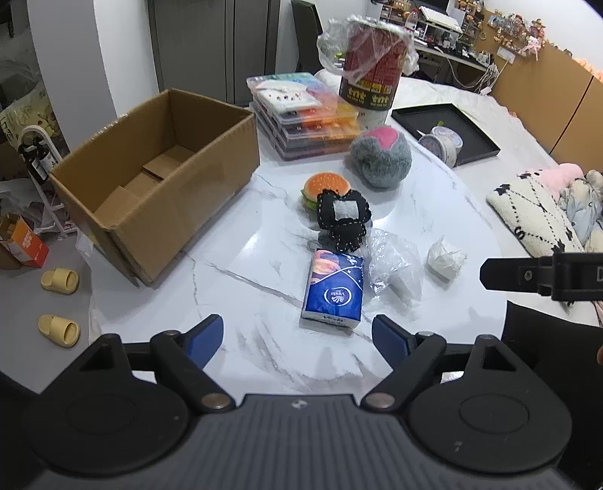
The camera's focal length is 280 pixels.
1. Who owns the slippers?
Can't tell from the photo.
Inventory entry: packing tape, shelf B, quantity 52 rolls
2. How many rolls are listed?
52 rolls
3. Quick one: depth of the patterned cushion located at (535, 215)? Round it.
Roughly 0.71 m from the viewpoint.
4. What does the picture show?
A robot gripper faces a marble-patterned table holding an open cardboard box, a blue packet, clear plastic and other small items, in a cluttered room.
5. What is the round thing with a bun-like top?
It looks like a toy hamburger.
